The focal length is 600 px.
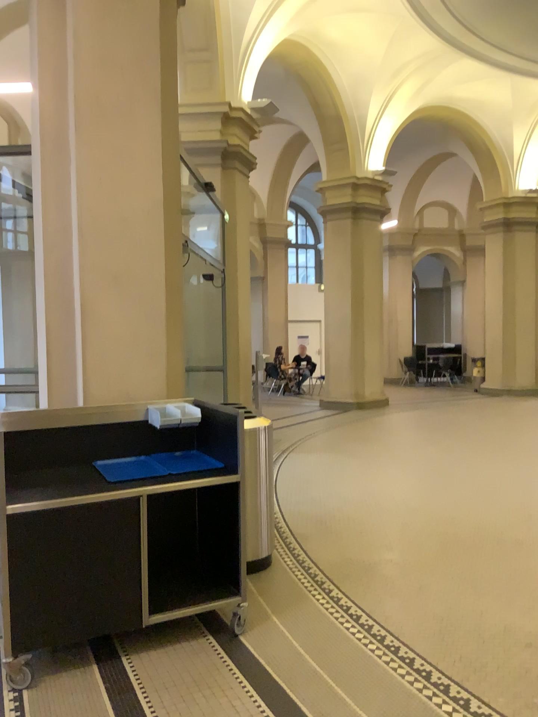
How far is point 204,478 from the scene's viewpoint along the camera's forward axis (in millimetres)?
3137

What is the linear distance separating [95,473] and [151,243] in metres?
1.47

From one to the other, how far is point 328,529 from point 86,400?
7.15 ft

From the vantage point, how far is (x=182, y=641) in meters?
3.08

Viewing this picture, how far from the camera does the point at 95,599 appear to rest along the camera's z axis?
9.50 feet

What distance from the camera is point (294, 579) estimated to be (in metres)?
3.84

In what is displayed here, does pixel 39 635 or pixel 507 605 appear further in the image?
pixel 507 605

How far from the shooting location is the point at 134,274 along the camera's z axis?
12.4ft

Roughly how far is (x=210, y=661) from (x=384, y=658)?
0.84 meters

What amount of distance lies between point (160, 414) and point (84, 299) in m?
0.85

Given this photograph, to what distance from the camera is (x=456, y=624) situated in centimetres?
323

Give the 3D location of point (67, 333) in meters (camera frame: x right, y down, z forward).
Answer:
(-1.28, -0.15, 3.79)

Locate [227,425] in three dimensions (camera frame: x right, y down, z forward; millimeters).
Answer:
(-242, 389, 3355)

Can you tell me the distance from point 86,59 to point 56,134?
0.48 meters

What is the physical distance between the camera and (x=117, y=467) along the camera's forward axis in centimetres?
333

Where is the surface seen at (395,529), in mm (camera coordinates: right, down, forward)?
(979, 1355, 4691)

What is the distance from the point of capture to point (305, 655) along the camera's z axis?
9.66ft

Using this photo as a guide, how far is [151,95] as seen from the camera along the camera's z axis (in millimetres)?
3779

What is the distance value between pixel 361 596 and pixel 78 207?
115 inches

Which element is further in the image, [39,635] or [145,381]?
[145,381]
